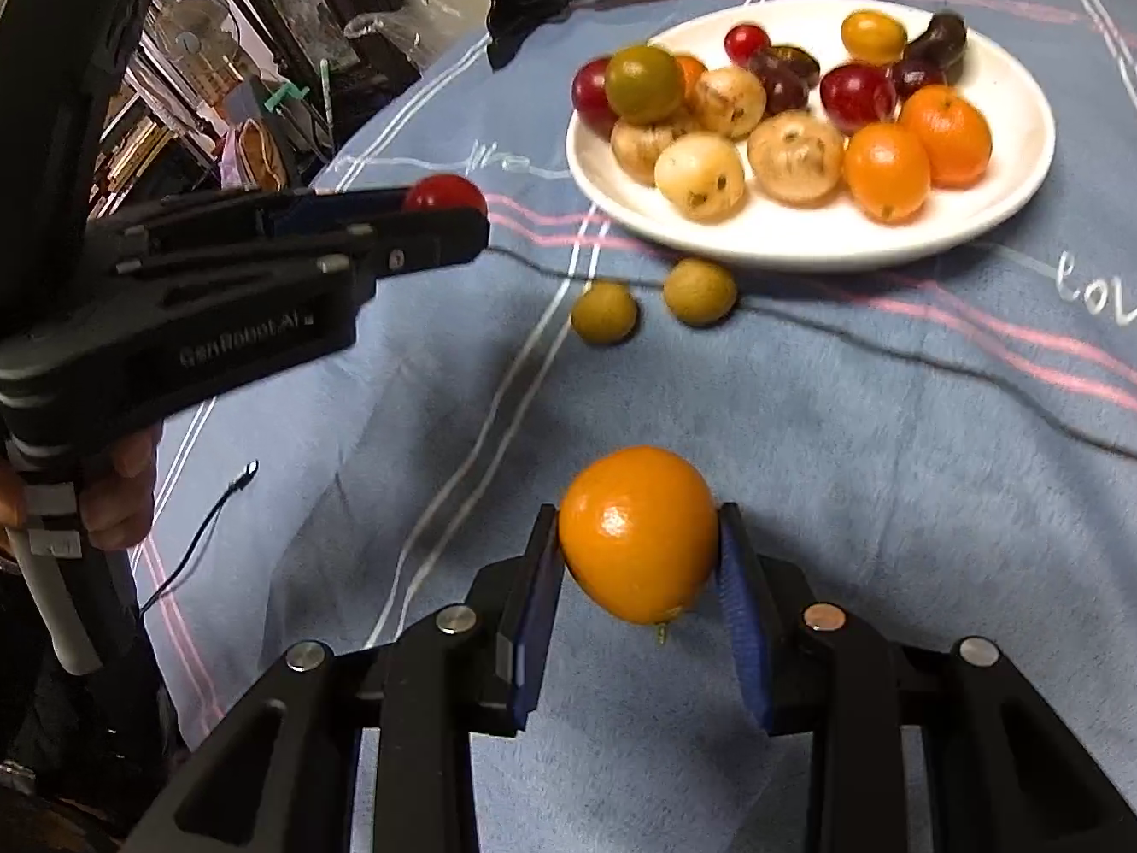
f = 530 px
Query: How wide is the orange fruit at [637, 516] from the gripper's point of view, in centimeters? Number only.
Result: 3.6
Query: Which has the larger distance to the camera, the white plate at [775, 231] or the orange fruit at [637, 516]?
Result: white plate
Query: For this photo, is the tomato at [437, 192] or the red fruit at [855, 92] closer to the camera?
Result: tomato
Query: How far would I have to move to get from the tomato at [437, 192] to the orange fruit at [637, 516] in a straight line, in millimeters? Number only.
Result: 120
